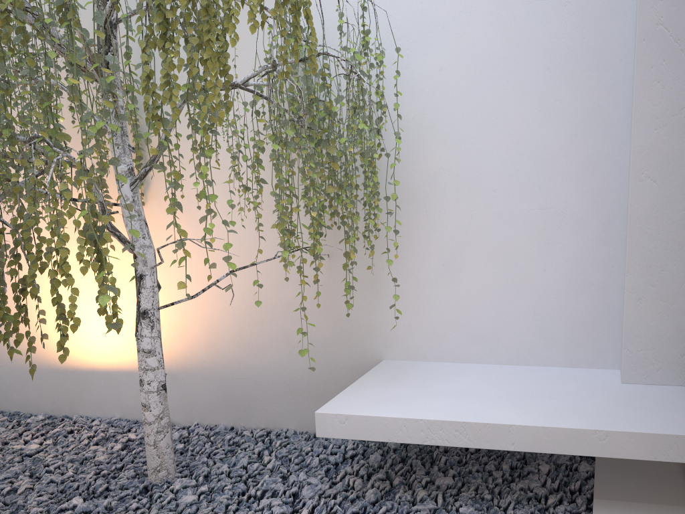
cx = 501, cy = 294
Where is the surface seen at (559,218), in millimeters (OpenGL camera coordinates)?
(258, 345, -2538)

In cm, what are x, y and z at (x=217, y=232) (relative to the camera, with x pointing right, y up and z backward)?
(-145, 32, -287)

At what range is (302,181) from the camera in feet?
8.06

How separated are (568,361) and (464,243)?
74 cm

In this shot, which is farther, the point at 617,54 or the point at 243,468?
the point at 243,468

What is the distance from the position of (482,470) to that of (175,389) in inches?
71.1

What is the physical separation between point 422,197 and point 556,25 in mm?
937

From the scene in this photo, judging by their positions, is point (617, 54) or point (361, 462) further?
point (361, 462)

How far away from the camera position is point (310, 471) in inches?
102

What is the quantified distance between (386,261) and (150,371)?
1125 millimetres

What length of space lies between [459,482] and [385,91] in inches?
70.6

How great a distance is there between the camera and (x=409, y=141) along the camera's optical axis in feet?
8.53

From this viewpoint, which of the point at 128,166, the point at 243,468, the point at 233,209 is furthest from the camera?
the point at 233,209

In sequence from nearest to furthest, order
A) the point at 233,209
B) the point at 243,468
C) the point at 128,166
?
the point at 128,166
the point at 243,468
the point at 233,209

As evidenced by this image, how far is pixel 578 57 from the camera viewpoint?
7.88 ft

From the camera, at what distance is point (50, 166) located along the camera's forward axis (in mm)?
1488

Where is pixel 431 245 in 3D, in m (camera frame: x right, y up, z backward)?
(-0.34, 0.24, -2.67)

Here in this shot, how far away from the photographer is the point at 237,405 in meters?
3.03

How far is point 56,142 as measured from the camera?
5.37 ft

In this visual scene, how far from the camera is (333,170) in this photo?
2248 mm

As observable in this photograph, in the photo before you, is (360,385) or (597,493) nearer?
(597,493)

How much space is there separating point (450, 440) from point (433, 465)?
61cm

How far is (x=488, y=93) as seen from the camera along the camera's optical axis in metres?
2.50
